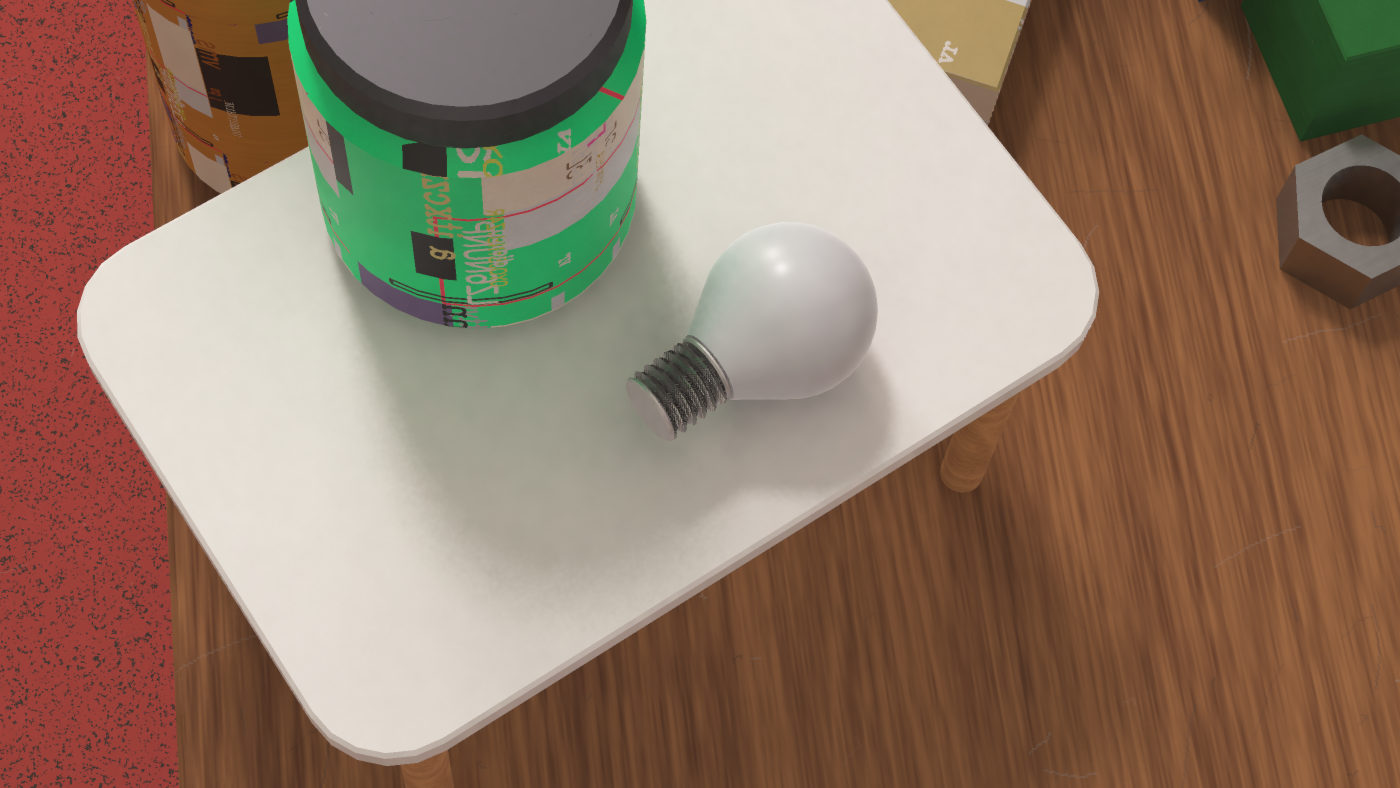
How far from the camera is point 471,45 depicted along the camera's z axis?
480mm

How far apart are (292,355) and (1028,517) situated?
21.3cm

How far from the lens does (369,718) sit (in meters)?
0.53

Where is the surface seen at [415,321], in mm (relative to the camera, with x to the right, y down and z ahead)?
(-64, -16, 564)

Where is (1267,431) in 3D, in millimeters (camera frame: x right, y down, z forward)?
(154, 10, 679)

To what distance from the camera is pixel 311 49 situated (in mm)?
485

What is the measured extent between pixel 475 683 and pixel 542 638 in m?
0.02

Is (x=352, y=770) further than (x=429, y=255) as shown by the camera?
Yes

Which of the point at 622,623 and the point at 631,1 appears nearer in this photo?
the point at 631,1

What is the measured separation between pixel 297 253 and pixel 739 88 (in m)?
0.11

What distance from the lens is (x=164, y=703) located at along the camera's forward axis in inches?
52.69

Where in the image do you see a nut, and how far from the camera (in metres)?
(1316, 239), 0.680 metres

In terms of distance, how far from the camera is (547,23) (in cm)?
48.2

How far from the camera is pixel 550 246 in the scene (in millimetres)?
529

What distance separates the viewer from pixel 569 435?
1.821 ft

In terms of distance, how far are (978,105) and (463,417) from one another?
0.681ft

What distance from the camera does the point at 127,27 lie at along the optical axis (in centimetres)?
149.7

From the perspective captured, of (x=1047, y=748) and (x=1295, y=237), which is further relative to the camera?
(x=1295, y=237)
